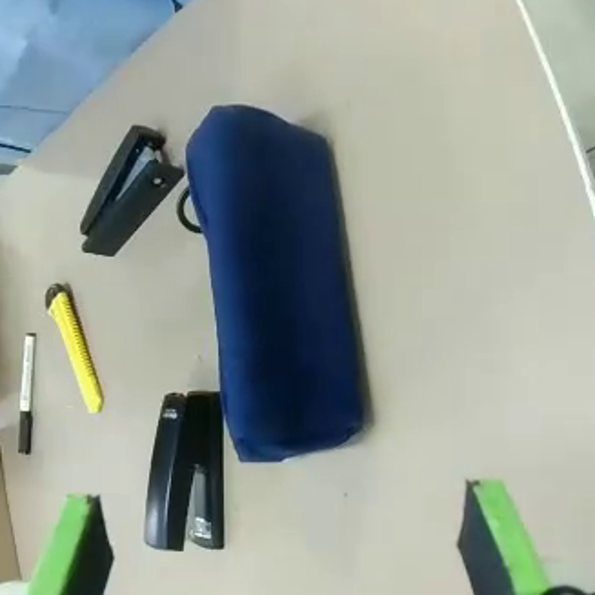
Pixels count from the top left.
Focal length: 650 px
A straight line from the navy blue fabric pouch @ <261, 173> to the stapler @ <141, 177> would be 179 mm long.
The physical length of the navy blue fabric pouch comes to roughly 202 mm.
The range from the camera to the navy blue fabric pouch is 368 mm.
